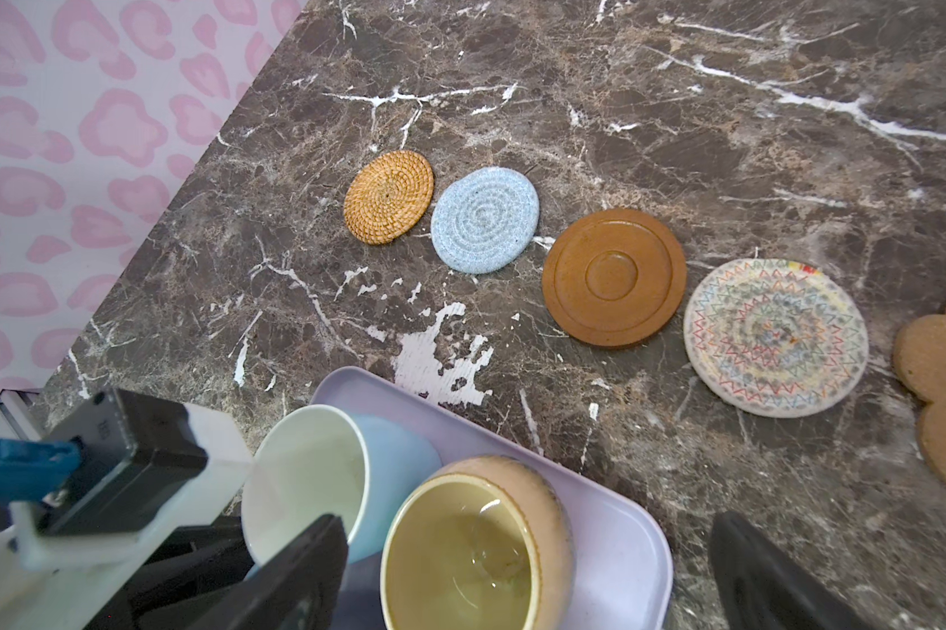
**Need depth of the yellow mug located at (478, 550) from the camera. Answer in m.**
0.242

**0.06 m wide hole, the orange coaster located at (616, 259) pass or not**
No

